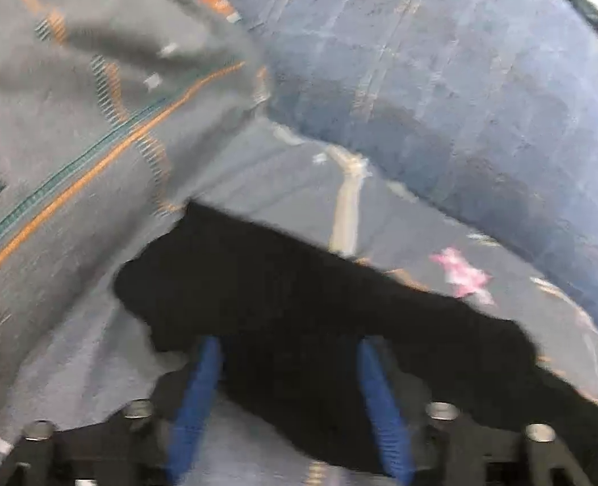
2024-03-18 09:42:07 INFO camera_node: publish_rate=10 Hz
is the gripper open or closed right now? it's open
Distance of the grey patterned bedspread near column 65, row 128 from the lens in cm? I'd estimate 15.6 cm.
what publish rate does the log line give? the log gives a publish rate of 10 hz.
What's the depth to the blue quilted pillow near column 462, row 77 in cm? Roughly 40.9 cm.
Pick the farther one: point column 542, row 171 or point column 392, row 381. Point column 542, row 171 is farther.
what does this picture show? a gripper with two blue-padded fingers is over a piece of black fabric lying on grey patterned bedding.
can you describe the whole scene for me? a crumpled black cloth lies on grey fabric with orange, white and pink patterns. a blue-grey cushion-like surface is behind it, and a raised grey patterned surface with orange and green stripes is on the left. two gripper fingers with blue pads reach in from the bottom.
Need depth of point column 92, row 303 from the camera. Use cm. The camera is 17.3 cm from point column 92, row 303.
